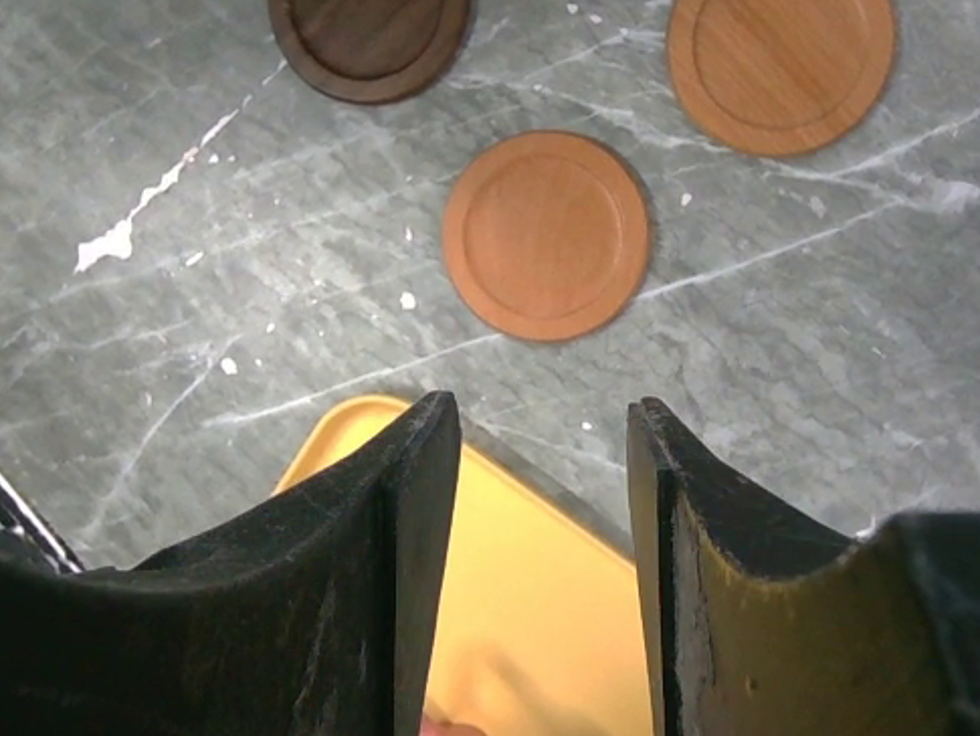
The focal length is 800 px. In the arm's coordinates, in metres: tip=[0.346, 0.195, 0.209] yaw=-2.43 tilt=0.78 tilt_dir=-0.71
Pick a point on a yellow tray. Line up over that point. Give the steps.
Yellow tray: at (538, 652)
Where the gripper would land: (631, 303)
Offset right in the picture ≈ -0.042 m
Offset up in the picture ≈ -0.164 m
Picture right, in the arm's axes = (cos(yaw), sin(yaw)) = (cos(-2.43), sin(-2.43)) = (-0.757, -0.653)
Picture up, in the arm's axes = (-sin(yaw), cos(yaw)) = (0.653, -0.757)
Move = offset right × picture right + offset up × picture up = -0.042 × (-0.757, -0.653) + (-0.164) × (0.653, -0.757) = (-0.075, 0.152) m
Goal = tip + move = (0.346, 0.195) + (-0.075, 0.152) = (0.271, 0.347) m
Length of the move = √((-0.075)² + 0.152²) = 0.169 m
Already lined up (within 0.02 m)? 0.169 ≥ 0.02, so no
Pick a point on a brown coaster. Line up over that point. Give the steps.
Brown coaster: at (780, 45)
Where the gripper would land: (631, 303)
Offset right in the picture ≈ 0.058 m
Offset up in the picture ≈ 0.106 m
Picture right, in the arm's axes = (cos(yaw), sin(yaw)) = (cos(-2.43), sin(-2.43)) = (-0.757, -0.653)
Picture up, in the arm's axes = (-sin(yaw), cos(yaw)) = (0.653, -0.757)
Move = offset right × picture right + offset up × picture up = 0.058 × (-0.757, -0.653) + 0.106 × (0.653, -0.757) = (0.025, -0.118) m
Goal = tip + move = (0.346, 0.195) + (0.025, -0.118) = (0.371, 0.077) m
Length of the move = √(0.025² + (-0.118)²) = 0.121 m
Already lined up (within 0.02 m)? 0.121 ≥ 0.02, so no
